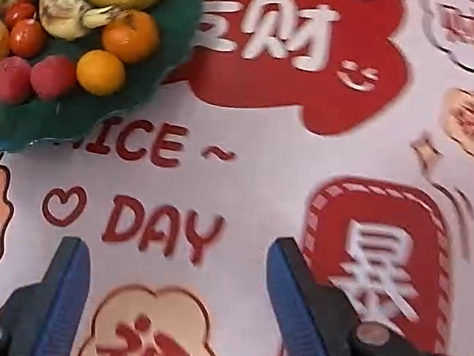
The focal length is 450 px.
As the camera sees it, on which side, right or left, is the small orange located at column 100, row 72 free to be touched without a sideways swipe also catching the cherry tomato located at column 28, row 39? Right.
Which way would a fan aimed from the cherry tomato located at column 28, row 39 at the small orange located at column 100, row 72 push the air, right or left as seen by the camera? Right.
